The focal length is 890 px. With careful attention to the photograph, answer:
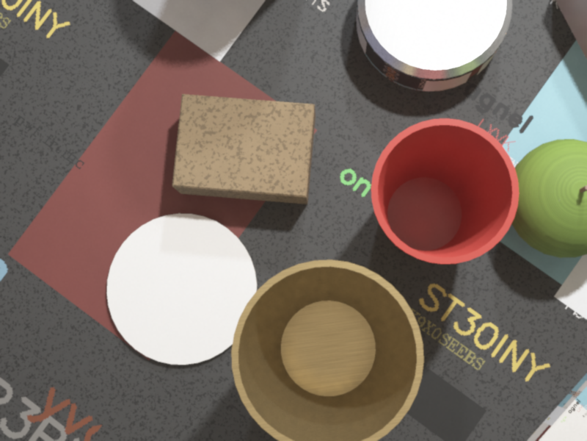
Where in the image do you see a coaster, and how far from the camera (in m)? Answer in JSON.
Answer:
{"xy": [180, 288], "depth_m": 0.506}

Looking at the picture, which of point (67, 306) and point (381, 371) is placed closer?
point (381, 371)

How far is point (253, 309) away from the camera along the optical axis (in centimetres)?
39.8

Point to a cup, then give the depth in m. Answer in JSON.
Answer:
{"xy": [445, 191], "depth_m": 0.505}

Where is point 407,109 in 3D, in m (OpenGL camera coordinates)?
(0.066, 0.065, -0.516)

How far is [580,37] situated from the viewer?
0.508 meters

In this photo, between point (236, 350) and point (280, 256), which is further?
point (280, 256)

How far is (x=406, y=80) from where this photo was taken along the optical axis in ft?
1.636

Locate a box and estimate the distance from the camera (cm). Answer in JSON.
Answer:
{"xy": [244, 148], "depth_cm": 48.7}

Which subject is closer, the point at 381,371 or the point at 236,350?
the point at 236,350

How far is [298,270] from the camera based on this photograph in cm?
39.5

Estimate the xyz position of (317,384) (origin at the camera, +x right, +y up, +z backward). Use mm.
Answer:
(13, -91, -496)

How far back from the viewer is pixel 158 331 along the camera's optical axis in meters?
0.503

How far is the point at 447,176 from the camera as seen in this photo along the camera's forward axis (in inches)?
19.38

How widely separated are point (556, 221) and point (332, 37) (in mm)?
170

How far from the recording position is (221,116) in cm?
48.9

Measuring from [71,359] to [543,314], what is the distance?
0.883 ft

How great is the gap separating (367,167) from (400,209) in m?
0.032

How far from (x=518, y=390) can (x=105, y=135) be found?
0.913 feet

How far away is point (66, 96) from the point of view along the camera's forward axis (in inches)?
20.68
